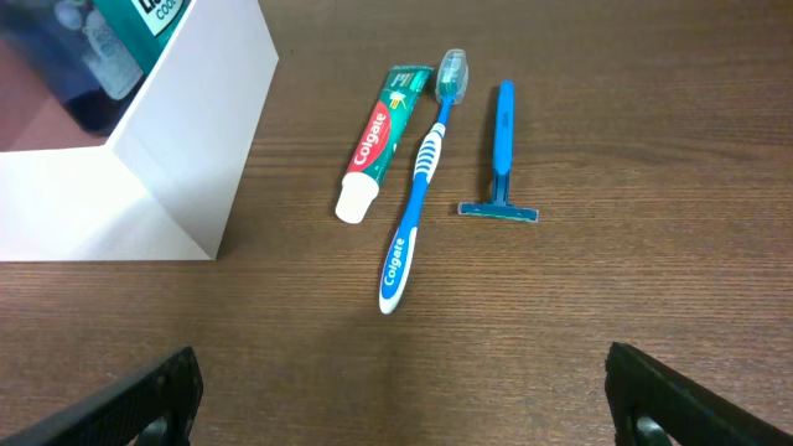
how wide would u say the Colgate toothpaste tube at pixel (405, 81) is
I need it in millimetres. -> 22
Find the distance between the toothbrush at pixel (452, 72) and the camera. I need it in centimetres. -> 27.1
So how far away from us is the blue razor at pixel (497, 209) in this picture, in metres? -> 0.224
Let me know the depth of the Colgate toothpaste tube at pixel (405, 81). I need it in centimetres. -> 28.5
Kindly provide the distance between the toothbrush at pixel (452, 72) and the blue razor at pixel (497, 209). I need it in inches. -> 4.2
